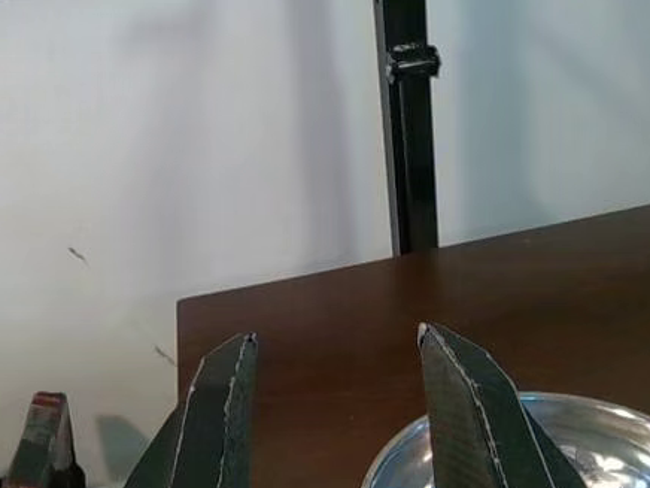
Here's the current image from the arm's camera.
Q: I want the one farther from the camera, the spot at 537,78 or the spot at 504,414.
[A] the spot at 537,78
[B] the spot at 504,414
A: A
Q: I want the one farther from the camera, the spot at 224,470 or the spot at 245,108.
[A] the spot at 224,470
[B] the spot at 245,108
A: B
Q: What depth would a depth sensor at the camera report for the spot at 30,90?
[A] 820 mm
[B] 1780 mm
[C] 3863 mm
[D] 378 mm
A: A
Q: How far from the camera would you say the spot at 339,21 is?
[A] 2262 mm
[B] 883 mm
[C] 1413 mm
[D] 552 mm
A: B
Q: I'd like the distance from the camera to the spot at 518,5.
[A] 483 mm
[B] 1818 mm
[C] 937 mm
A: C
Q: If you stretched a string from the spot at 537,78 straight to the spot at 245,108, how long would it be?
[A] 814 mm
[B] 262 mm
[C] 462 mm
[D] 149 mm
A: C
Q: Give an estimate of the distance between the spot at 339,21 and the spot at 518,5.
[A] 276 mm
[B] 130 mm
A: A
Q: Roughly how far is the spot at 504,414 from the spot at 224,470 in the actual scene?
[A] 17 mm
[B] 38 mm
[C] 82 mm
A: B
